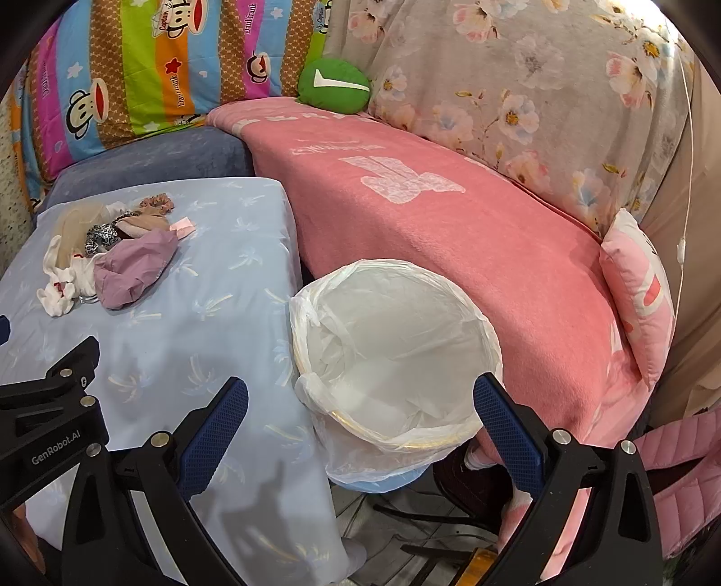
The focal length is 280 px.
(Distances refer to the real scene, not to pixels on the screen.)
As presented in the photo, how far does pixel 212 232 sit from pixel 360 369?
1.117 ft

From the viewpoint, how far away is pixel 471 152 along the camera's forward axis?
886 mm

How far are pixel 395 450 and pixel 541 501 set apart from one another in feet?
0.597

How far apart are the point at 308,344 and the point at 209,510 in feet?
0.615

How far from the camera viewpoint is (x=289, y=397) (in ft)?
0.774

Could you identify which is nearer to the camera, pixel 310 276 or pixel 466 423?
pixel 466 423

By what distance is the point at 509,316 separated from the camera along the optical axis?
34.0 centimetres

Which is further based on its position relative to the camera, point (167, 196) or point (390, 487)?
point (167, 196)

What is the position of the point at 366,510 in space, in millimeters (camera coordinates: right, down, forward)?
(13, 678, 730)

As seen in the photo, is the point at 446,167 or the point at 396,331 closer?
the point at 396,331

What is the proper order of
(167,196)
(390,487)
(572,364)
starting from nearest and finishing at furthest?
1. (390,487)
2. (572,364)
3. (167,196)

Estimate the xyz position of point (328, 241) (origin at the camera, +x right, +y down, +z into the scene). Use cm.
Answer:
(-6.7, -12.2, 54.5)

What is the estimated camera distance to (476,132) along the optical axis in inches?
32.19

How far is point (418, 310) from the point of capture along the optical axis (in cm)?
41.1

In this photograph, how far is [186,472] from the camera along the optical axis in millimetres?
56

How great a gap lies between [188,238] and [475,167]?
2.776ft

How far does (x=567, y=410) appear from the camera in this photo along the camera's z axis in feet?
0.954

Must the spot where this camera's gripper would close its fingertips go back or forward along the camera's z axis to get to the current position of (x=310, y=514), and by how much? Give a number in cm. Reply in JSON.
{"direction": "forward", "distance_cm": 4.1}

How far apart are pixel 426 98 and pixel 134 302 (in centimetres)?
115.3

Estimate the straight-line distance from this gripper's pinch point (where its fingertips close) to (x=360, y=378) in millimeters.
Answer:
380

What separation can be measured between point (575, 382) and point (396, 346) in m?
0.294

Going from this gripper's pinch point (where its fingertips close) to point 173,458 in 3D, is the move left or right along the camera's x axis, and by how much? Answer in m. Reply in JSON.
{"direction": "left", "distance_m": 0.056}

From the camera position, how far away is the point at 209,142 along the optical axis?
0.694 m

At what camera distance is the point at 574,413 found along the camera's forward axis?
0.281 meters

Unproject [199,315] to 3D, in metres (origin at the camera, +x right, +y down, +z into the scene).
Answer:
(-0.179, 0.013, 0.270)

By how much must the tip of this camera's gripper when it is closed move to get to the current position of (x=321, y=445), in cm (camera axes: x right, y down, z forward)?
(-4.0, 9.7, 10.7)

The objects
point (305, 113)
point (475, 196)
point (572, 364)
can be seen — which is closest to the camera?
point (572, 364)
